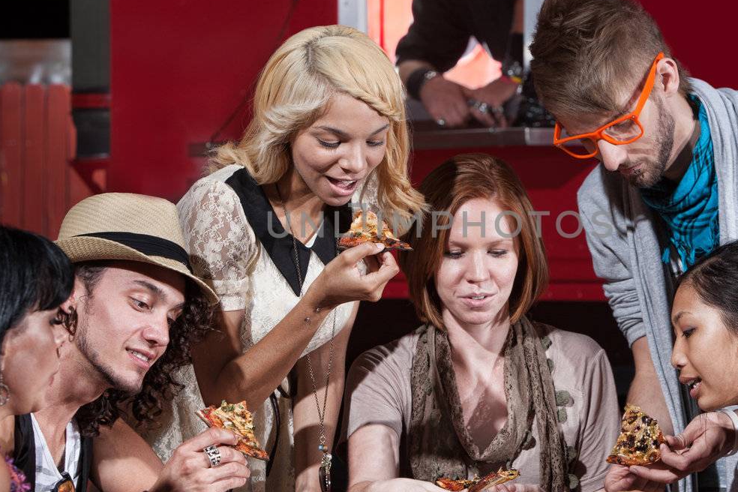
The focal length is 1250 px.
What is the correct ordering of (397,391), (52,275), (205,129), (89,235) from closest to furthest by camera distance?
(52,275), (89,235), (397,391), (205,129)

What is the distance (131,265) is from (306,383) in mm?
701

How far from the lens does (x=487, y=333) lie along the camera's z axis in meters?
3.04

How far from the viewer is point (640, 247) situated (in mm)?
3082

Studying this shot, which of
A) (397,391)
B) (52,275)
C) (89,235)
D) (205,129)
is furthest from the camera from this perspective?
(205,129)

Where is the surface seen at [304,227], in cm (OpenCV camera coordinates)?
(-15, -4, 298)

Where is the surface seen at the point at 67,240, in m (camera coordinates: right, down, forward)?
(-0.59, -0.01, 2.50)

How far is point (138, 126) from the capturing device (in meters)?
5.44

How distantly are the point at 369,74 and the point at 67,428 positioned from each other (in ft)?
3.28

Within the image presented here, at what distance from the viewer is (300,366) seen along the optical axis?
3047mm

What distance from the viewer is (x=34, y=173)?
9.71 meters

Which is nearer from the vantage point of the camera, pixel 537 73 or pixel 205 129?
pixel 537 73

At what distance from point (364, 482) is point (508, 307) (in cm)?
58

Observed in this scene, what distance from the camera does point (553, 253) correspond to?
14.1 feet

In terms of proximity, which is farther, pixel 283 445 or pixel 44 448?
pixel 283 445

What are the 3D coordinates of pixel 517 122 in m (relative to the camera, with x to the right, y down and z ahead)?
(0.53, -0.44, 4.47)

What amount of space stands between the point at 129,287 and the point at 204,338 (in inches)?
15.8

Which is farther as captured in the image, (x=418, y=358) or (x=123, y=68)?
(x=123, y=68)

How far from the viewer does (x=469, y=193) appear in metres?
2.95

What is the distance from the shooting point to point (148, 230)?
2.57 m

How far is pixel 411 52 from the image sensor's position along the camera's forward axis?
490 centimetres

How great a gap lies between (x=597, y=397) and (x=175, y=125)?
2.88m

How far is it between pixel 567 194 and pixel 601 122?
1730 mm
